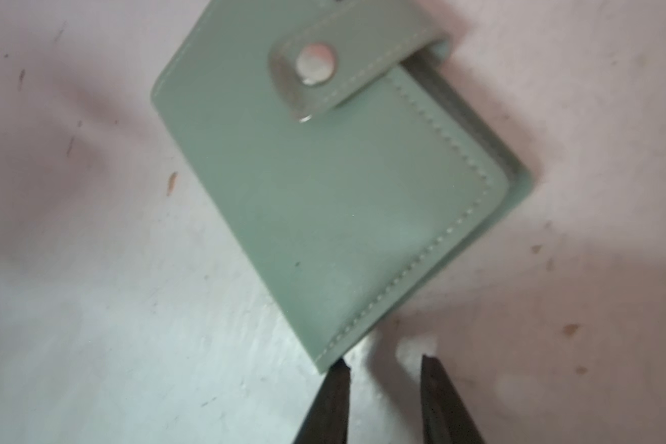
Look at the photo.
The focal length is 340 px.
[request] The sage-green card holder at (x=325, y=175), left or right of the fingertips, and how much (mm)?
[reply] left 14
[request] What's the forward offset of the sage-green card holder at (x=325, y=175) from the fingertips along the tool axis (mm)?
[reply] 22
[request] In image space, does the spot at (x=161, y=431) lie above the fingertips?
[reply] no
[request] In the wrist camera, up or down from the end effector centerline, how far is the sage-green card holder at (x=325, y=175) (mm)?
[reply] up 48
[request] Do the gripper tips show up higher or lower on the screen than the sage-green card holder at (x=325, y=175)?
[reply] lower
